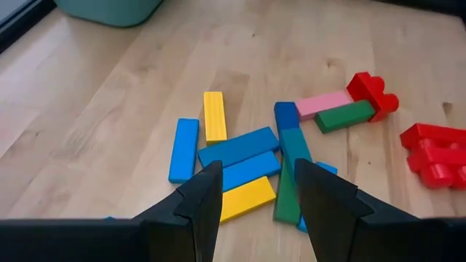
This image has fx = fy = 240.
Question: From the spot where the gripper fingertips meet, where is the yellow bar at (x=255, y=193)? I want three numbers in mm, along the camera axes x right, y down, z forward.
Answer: [10, 42, 127]

